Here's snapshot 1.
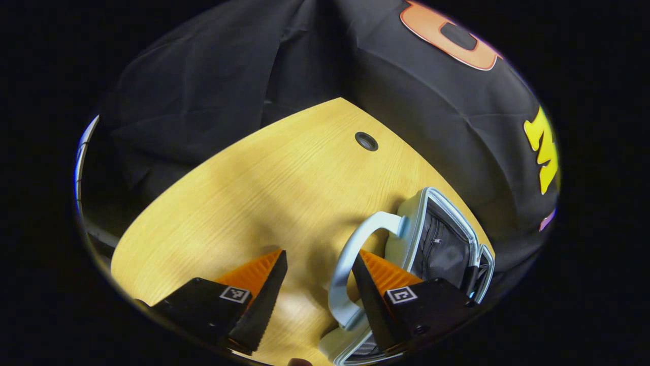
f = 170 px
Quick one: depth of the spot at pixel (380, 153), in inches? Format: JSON {"answer_in": 12.0}
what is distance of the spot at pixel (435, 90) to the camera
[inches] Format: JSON {"answer_in": 9.6}
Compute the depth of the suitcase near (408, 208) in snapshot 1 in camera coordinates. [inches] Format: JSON {"answer_in": 7.6}
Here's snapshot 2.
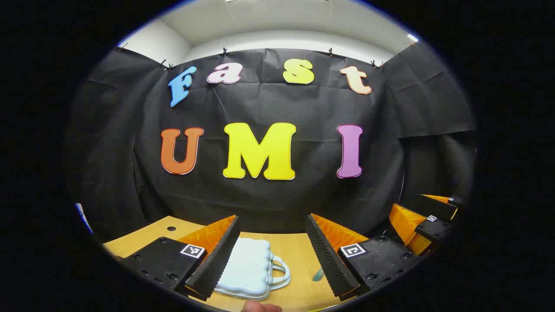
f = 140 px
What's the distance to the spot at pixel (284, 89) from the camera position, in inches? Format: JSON {"answer_in": 21.0}
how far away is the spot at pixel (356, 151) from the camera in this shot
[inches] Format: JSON {"answer_in": 21.3}
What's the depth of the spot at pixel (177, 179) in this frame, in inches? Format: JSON {"answer_in": 20.9}
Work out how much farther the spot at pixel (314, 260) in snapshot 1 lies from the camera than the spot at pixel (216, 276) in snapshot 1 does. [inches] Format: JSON {"answer_in": 2.0}
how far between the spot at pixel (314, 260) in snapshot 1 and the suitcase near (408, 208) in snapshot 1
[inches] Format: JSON {"answer_in": 5.6}
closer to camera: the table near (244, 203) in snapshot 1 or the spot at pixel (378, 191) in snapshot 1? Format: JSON {"answer": "table near (244, 203) in snapshot 1"}
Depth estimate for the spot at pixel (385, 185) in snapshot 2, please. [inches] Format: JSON {"answer_in": 21.2}
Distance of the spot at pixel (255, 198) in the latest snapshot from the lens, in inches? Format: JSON {"answer_in": 21.5}
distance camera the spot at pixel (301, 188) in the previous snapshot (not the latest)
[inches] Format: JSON {"answer_in": 7.8}
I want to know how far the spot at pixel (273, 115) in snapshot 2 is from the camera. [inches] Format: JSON {"answer_in": 21.4}
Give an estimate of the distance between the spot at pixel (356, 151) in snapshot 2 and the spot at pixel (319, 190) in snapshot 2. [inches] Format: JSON {"answer_in": 10.1}
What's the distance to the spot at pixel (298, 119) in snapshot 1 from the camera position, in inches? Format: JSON {"answer_in": 10.6}
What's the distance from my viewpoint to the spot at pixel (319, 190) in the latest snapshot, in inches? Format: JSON {"answer_in": 21.8}
